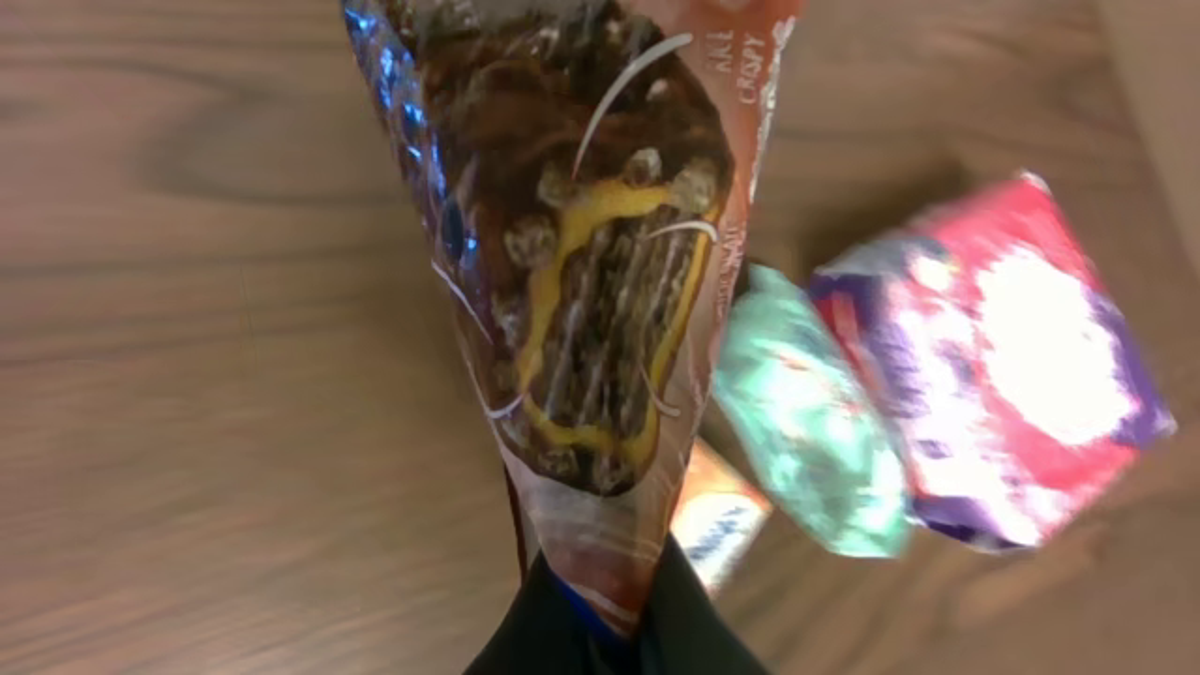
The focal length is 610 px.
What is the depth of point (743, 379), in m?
0.232
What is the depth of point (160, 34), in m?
0.227
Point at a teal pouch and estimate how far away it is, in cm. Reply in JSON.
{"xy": [814, 434], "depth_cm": 23.3}
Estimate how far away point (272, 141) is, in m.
0.232
